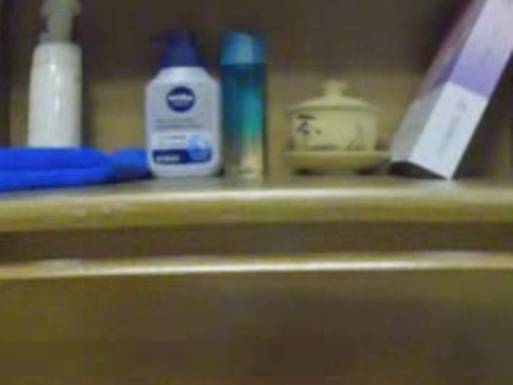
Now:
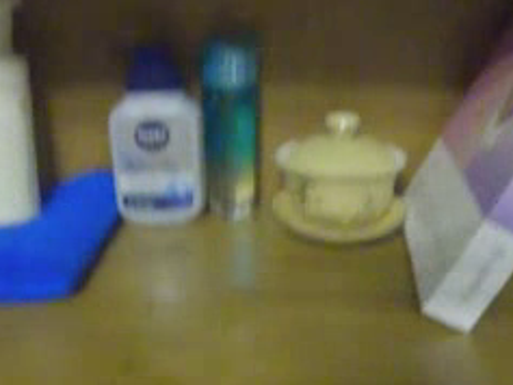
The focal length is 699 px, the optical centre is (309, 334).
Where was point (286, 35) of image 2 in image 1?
[289, 34]
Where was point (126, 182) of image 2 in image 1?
[156, 139]
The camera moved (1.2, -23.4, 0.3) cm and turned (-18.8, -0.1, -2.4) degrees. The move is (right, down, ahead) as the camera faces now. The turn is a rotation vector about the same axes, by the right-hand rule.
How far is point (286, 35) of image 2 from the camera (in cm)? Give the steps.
In image 1: (289, 34)
Lens distortion: too large to triangulate
Depth ≈ 42.3 cm
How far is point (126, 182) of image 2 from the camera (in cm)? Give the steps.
In image 1: (156, 139)
Lens distortion: too large to triangulate
Depth ≈ 44.4 cm
